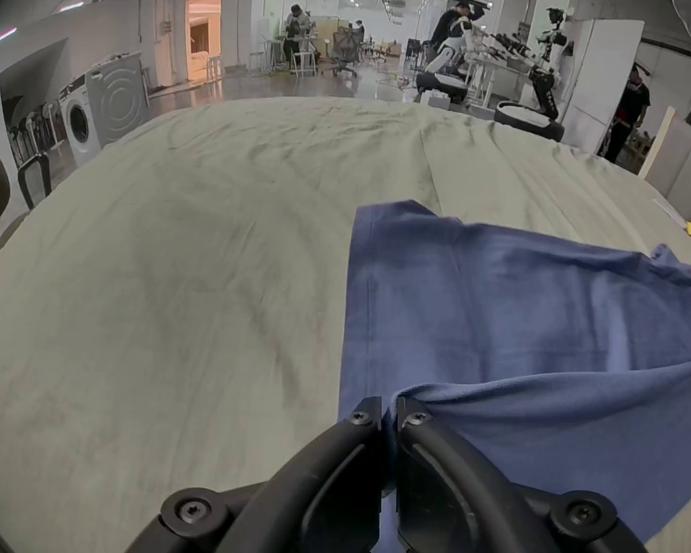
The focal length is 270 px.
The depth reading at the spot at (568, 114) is 2069 millimeters.
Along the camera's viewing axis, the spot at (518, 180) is 367 millimeters out.
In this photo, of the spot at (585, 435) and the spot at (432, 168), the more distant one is the spot at (432, 168).
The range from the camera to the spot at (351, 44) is 3548 millimeters.
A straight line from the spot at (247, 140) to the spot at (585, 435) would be 579 millimeters long.
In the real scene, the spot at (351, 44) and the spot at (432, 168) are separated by 4923 millimeters, point to point.
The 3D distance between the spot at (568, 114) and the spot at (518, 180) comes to 3333 millimeters.
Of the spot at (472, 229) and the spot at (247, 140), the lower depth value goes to the spot at (472, 229).
